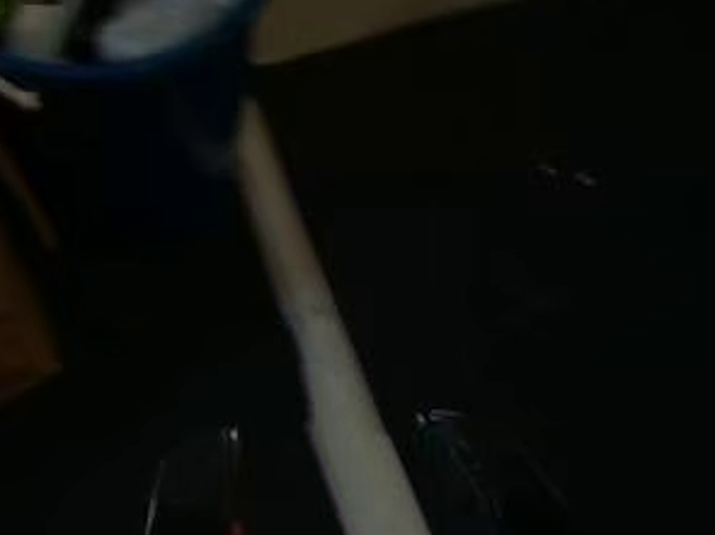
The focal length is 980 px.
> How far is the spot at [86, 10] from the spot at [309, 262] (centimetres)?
They're about 31.0 centimetres apart.
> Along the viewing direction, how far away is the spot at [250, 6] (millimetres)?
About 764 millimetres.
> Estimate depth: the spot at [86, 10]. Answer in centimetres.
About 77.2 centimetres.
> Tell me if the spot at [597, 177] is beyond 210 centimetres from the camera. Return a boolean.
false
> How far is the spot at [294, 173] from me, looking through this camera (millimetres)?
Somewhere near 1011 millimetres.
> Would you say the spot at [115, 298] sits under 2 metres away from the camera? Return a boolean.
true
